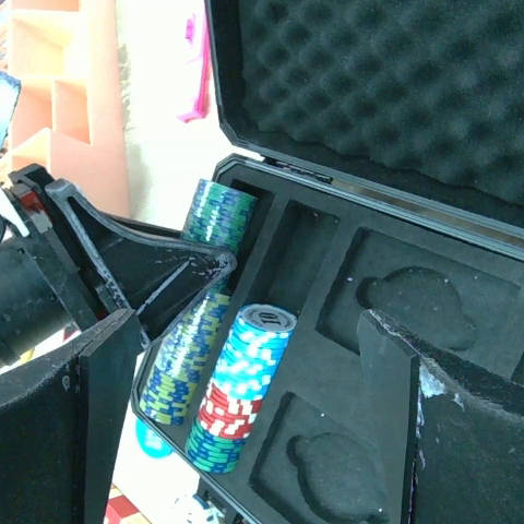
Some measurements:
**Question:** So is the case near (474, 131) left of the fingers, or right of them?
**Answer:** right

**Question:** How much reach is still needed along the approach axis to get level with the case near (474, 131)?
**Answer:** approximately 117 mm

